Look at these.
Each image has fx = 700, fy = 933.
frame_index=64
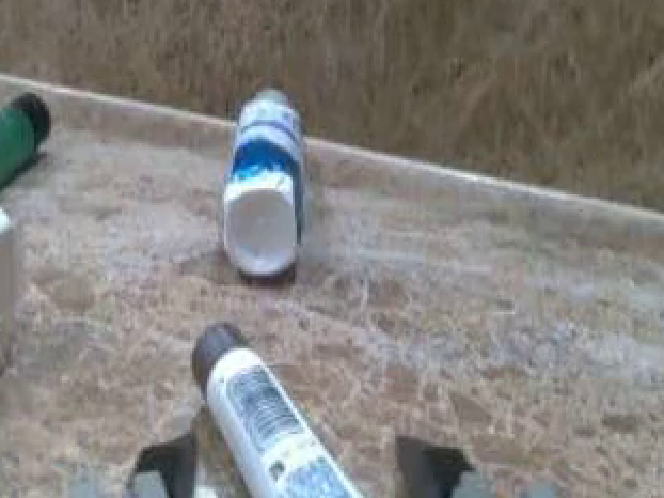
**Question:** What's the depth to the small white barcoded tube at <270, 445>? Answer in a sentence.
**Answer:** Looking through the camera, the small white barcoded tube at <270, 445> is about 8.3 inches away.

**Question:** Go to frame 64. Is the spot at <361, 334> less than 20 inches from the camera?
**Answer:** Yes

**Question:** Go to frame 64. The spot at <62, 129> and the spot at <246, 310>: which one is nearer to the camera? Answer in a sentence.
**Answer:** Of the spot at <62, 129> and the spot at <246, 310>, the camera is closer to the spot at <246, 310>.

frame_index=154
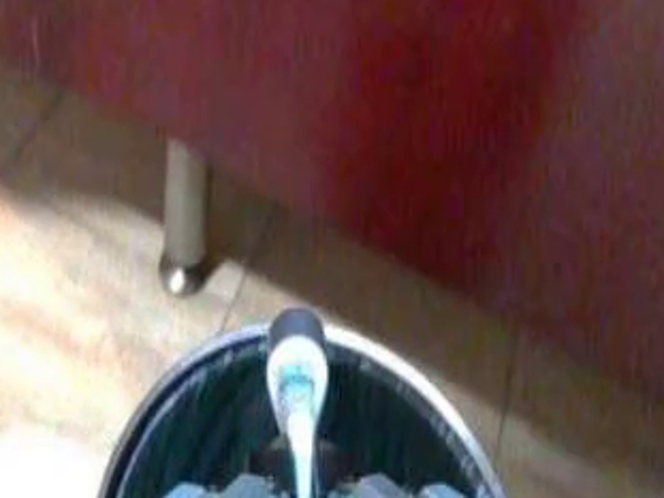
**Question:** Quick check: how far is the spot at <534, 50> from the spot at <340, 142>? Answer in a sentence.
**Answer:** In the real scene, the spot at <534, 50> and the spot at <340, 142> are separated by 6.0 inches, point to point.

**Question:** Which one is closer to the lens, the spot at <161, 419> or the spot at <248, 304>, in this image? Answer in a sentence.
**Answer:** Comparing the spot at <161, 419> and the spot at <248, 304>, the smaller distance from the camera belongs to the spot at <161, 419>.

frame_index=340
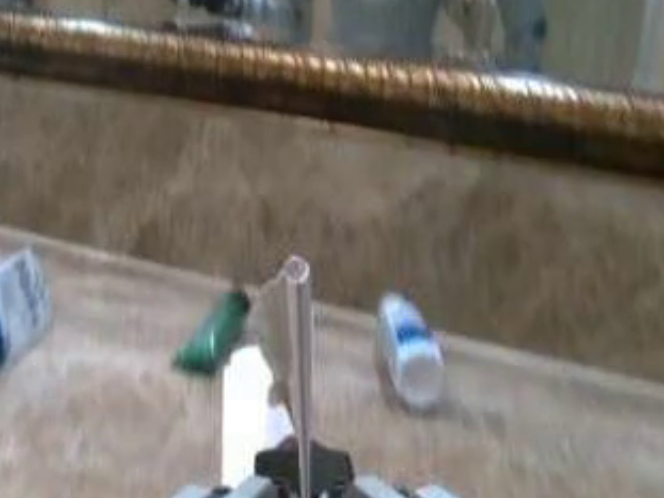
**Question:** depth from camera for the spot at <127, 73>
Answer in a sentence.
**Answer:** From the viewpoint of this photo, the spot at <127, 73> is 26.3 inches away.

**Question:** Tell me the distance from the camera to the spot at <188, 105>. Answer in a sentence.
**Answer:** Seen from the camera, the spot at <188, 105> lies at a depth of 26.2 inches.

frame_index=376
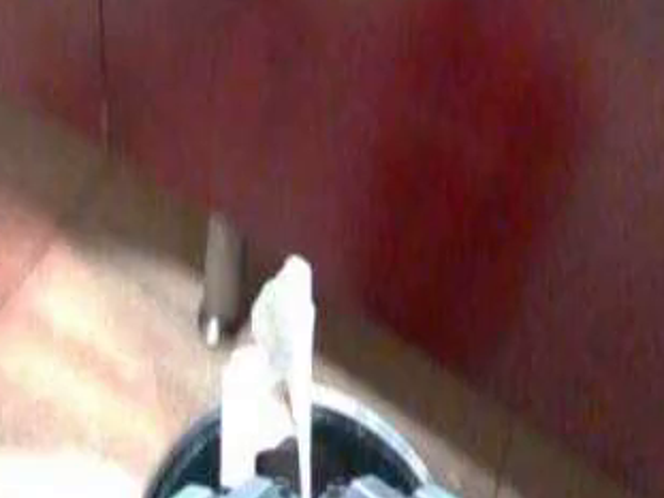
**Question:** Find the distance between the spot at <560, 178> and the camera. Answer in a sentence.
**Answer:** Seen from the camera, the spot at <560, 178> lies at a depth of 20.4 inches.

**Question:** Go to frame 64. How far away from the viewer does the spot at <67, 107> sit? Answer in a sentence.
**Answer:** The estimated depth of the spot at <67, 107> from the camera is 17.4 inches.

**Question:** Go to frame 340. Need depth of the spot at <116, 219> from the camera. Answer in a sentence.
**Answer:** The spot at <116, 219> has a depth from the camera of 27.4 inches.

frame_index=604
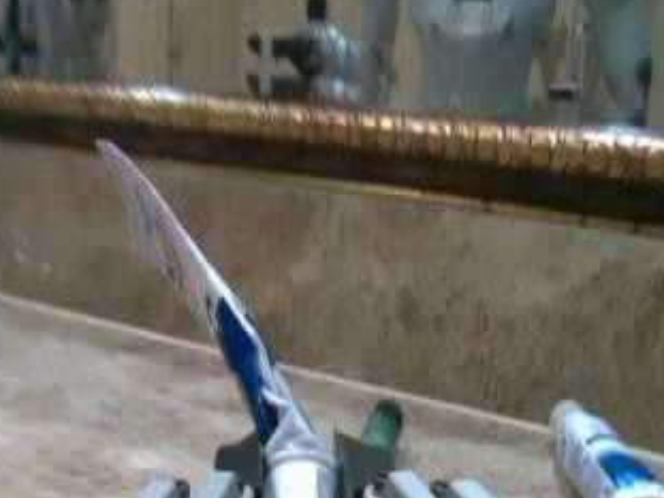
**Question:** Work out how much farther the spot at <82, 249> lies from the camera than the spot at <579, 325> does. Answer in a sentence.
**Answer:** Along the optical axis, the spot at <82, 249> lies beyond the spot at <579, 325> by 4.9 inches.

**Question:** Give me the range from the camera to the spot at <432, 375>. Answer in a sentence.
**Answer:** The distance from the camera to the spot at <432, 375> is 23.1 inches.

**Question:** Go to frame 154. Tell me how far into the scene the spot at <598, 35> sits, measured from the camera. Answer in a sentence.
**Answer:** Measured from the camera, the spot at <598, 35> is 17.3 inches away.

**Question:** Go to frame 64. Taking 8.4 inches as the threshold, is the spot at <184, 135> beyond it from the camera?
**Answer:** Yes

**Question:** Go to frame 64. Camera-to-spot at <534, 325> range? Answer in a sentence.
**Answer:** By my estimate, the spot at <534, 325> is 12.1 inches from the camera.

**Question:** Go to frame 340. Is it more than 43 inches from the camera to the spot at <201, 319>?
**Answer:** No

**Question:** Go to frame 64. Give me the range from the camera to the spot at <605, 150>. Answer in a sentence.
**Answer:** From the lens, the spot at <605, 150> is about 15.9 inches away.

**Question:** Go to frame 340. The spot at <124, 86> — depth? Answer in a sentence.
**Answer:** By my estimate, the spot at <124, 86> is 26.6 inches from the camera.

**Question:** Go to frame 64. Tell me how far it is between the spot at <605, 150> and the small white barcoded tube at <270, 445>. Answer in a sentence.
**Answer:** The Euclidean distance from the spot at <605, 150> to the small white barcoded tube at <270, 445> measures 10.7 inches.

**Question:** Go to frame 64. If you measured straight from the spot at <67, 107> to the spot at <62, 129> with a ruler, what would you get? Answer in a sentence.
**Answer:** The real-world distance between the spot at <67, 107> and the spot at <62, 129> is approximately 1.1 inches.

